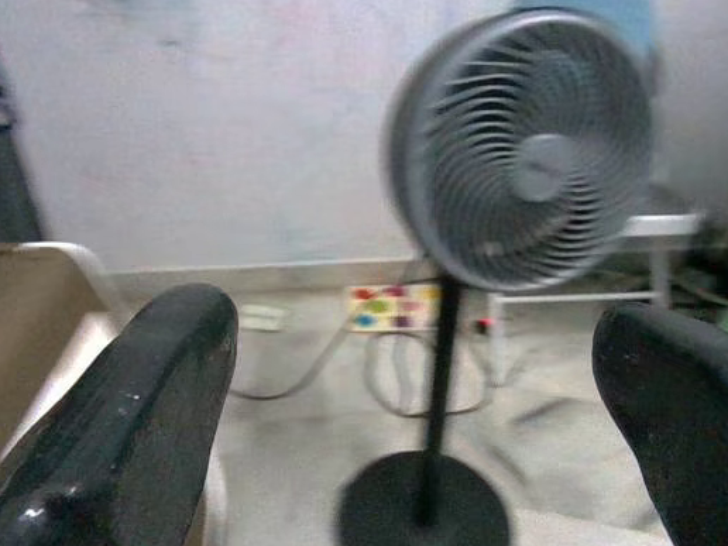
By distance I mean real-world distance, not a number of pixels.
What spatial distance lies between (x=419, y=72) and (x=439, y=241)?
0.150 meters

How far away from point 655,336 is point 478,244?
47.2cm

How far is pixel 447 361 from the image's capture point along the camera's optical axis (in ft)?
2.470

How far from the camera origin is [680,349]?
3.06 inches

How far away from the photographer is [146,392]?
6.6 centimetres

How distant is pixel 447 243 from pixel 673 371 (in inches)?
18.25

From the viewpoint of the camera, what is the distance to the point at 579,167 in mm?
539

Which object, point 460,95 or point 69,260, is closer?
point 69,260

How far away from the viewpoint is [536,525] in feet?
3.093

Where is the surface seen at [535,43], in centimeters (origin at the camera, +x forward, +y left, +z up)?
(49.0, -14.6, 19.6)

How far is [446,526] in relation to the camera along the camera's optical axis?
3.023 feet

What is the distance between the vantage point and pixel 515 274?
1.858ft

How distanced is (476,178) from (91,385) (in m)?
0.486

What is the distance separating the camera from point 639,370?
8.8 cm

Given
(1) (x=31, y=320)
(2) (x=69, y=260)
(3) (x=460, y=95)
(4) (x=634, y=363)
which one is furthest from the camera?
(3) (x=460, y=95)

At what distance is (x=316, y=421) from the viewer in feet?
3.760

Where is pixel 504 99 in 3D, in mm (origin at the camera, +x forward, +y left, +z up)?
(500, -122, 151)

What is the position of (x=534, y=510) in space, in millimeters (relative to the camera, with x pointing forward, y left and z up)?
(968, -292, -408)

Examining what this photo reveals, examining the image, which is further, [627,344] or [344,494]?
[344,494]

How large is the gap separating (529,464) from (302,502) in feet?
1.386

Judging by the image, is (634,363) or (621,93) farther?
(621,93)

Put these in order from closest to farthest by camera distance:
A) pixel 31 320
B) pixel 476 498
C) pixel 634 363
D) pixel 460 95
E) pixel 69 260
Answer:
pixel 634 363 < pixel 31 320 < pixel 69 260 < pixel 460 95 < pixel 476 498

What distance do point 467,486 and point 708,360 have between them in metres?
0.992
